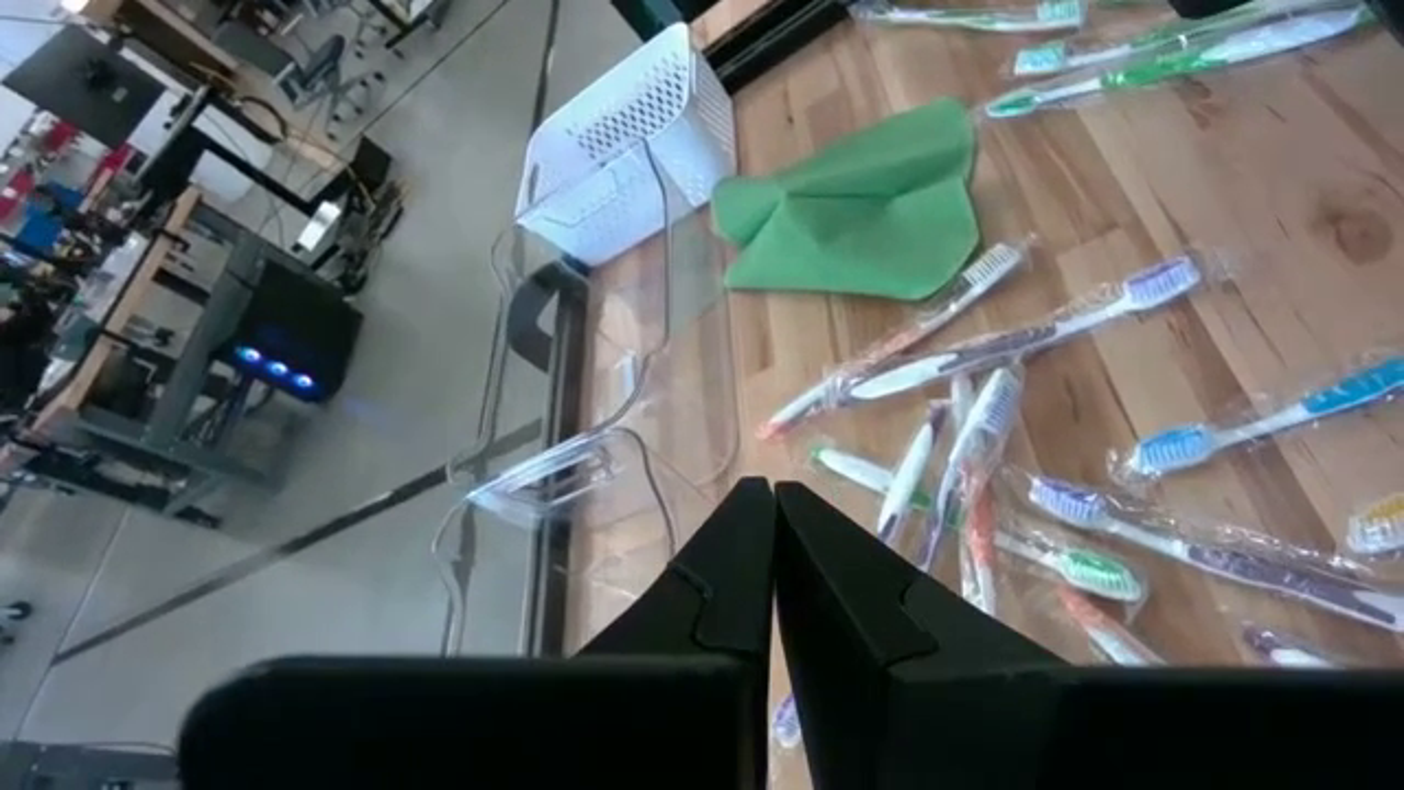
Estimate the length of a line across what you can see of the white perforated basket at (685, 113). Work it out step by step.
Real size ≈ 21.3 cm
Opposite edges: (529, 229), (722, 89)
Apparent size = √((722 - 529)² + (229 - 89)²) = 238 px
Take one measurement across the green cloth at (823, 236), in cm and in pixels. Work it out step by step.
Real size ≈ 18.4 cm
Opposite edges: (727, 272), (966, 185)
Apparent size = √((966 - 727)² + (272 - 185)²) = 254 px
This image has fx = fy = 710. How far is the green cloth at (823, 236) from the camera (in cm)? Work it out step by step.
Distance = focal length × real size / apparent size = 710 × 18.4 / 254 = 51.4 cm
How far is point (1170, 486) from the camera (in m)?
0.308
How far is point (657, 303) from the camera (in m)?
0.610
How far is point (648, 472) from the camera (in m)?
0.518
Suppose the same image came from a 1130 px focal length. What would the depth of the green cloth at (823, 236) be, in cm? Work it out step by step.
Distance = focal length × real size / apparent size = 1130 × 18.4 / 254 = 81.9 cm
